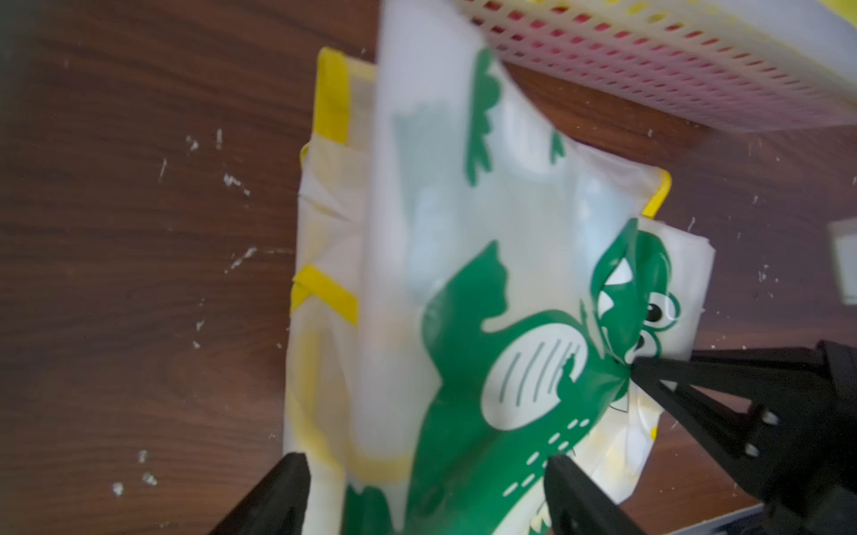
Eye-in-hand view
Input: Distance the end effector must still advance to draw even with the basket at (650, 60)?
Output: 123 mm along the approach axis.
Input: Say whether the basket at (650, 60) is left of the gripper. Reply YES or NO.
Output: NO
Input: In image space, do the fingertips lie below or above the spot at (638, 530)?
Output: In the picture, the fingertips are above the spot at (638, 530).
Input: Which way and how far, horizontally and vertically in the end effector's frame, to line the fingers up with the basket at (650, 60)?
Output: It's 113 mm to the right and 115 mm up.
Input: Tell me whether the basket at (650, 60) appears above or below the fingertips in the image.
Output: In the image, the basket at (650, 60) is above the fingertips.
